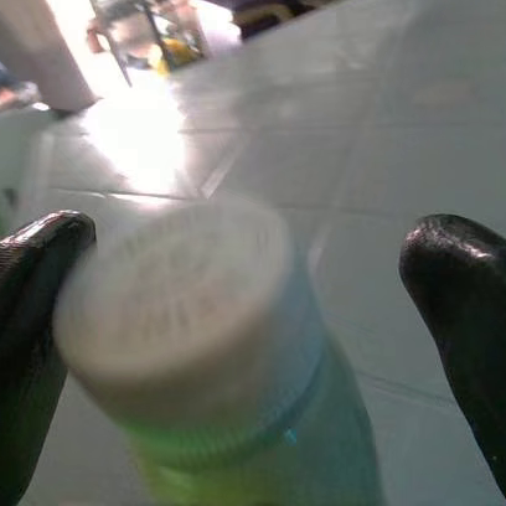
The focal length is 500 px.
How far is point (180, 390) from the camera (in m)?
0.065
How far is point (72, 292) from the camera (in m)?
0.082
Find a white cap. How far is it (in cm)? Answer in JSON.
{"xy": [187, 325], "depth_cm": 6.4}
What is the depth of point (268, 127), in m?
0.465
